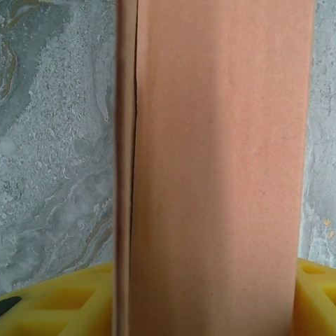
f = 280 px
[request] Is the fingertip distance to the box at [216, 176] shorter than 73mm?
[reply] Yes.
